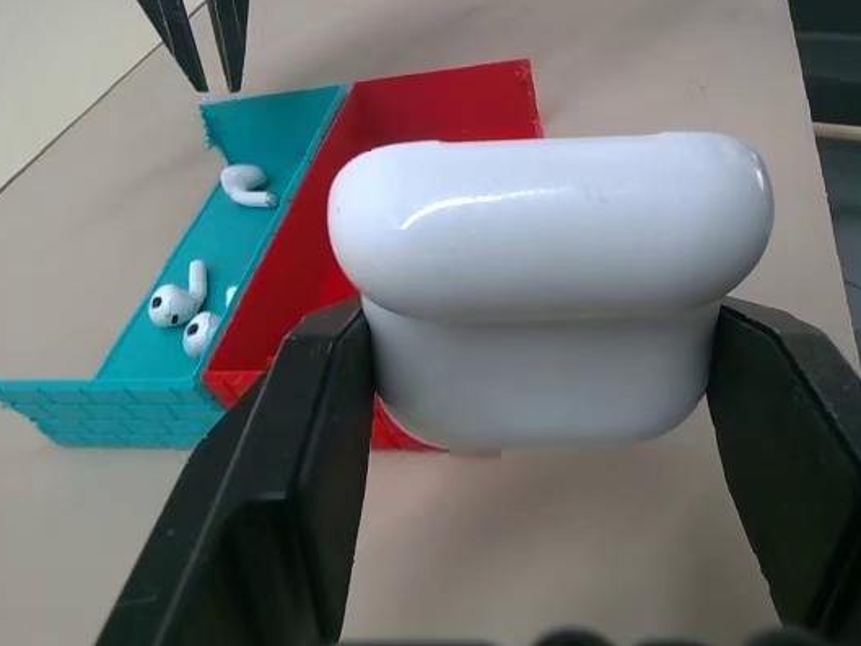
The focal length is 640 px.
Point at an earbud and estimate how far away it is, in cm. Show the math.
Position in the image: (191, 337)
Edge pixels: (186, 352), (213, 313)
Size in pixels = sqrt((213 - 186)^2 + (352 - 313)^2) = 47 px
Actual size: about 1.4 cm
Distance = focal length * actual size / size in pixels = 640 * 1.4 / 47 = 19.1 cm
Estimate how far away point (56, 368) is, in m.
0.214
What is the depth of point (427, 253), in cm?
7.3
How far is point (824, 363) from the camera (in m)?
0.073
